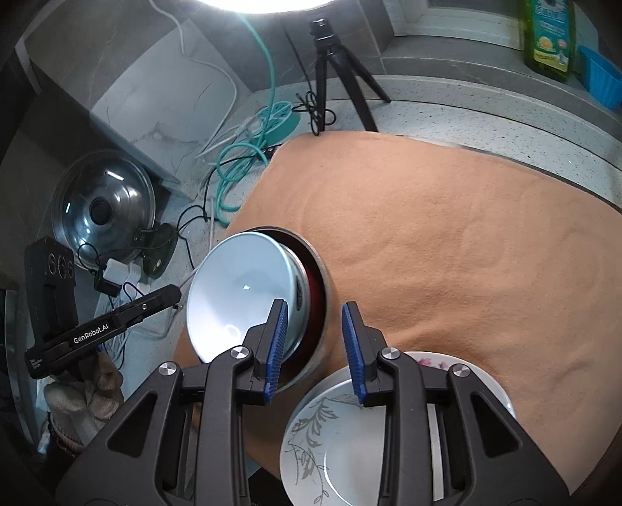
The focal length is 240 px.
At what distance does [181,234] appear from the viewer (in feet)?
1.511

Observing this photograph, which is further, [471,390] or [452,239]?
[452,239]

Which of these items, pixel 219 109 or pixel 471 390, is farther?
pixel 219 109

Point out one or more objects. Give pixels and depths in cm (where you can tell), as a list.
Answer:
- pale blue bowl [237,288]: 19.2 cm
- metal bowl [319,273]: 17.2 cm
- pot lid [101,206]
- leaf-patterned plate [330,448]: 15.0 cm

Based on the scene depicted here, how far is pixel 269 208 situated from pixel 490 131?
0.348m

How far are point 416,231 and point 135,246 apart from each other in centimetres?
60.3

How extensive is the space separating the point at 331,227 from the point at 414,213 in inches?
3.57

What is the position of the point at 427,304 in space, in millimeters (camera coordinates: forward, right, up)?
(188, 100, -50)

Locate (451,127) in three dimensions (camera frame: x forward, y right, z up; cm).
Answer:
(28.4, 20.8, 17.8)

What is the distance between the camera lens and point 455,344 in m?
0.163

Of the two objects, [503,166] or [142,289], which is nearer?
[503,166]

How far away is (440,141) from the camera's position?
28.5 centimetres

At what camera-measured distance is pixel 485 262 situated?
17.6cm

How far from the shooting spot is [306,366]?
15.1 centimetres

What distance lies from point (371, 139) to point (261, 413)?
35.6cm

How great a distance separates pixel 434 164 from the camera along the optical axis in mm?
237

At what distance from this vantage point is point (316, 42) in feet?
0.714

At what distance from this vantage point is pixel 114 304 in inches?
15.66
